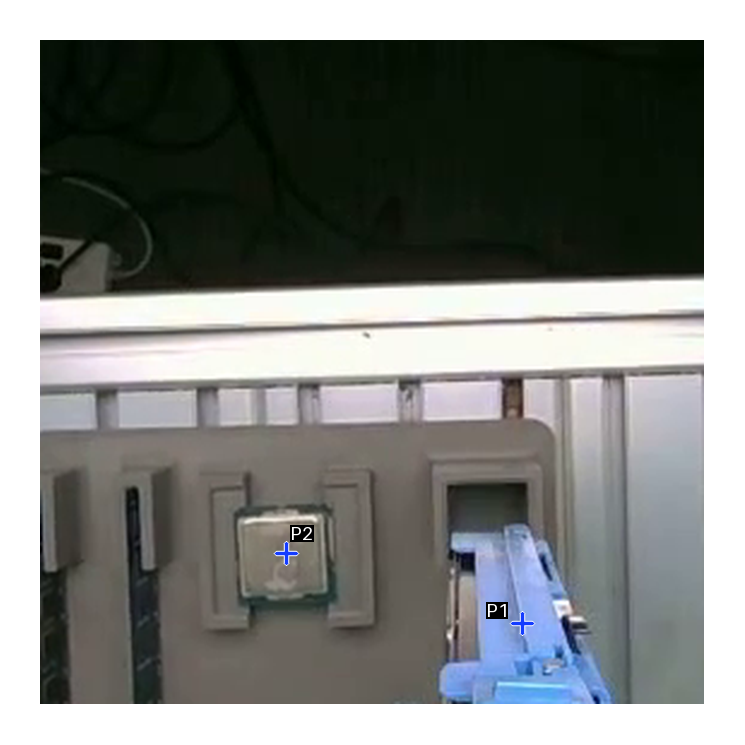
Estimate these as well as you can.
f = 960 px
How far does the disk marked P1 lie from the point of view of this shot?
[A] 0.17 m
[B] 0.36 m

[A]

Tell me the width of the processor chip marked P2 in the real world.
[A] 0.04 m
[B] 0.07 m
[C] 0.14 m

[A]

